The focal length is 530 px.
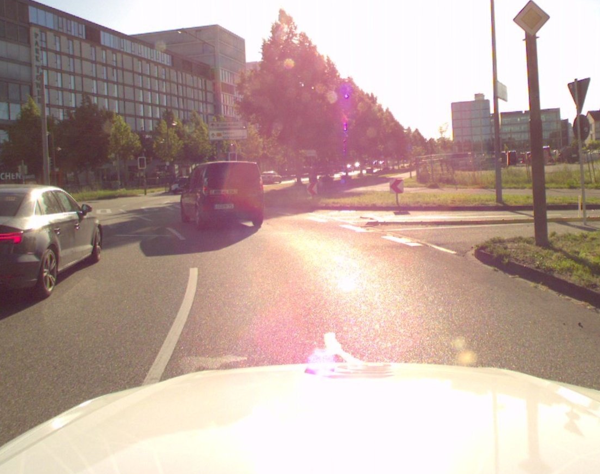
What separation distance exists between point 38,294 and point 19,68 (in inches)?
3366

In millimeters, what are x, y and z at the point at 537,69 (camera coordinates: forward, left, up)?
(7783, -3741, 2578)

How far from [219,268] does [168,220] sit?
1004 centimetres

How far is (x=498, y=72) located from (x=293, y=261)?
1205 centimetres

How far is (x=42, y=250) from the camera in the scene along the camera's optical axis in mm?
6885

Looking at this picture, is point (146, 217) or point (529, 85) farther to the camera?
point (146, 217)

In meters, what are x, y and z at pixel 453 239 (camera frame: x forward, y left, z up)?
(10.29, -3.03, -0.04)

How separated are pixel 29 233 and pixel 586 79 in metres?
10.7

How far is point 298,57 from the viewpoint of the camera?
4018cm

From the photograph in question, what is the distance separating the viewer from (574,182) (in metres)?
23.7

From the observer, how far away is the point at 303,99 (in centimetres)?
4119

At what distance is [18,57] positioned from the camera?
78752mm

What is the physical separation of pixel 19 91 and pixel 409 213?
260ft

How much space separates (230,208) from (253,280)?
641 centimetres

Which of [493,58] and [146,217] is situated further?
[146,217]

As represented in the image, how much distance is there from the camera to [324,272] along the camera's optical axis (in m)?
7.80

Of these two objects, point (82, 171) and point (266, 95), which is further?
point (82, 171)

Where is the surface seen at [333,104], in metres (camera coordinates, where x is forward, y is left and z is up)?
(41.17, -2.69, 10.41)

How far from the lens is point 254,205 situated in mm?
13723

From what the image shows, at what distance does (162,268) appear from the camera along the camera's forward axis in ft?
28.7

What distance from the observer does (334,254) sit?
9.36 metres

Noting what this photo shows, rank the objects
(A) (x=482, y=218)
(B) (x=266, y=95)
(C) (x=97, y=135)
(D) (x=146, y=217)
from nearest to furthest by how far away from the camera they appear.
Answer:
(A) (x=482, y=218)
(D) (x=146, y=217)
(B) (x=266, y=95)
(C) (x=97, y=135)

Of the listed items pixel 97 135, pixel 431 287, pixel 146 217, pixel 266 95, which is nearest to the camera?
pixel 431 287
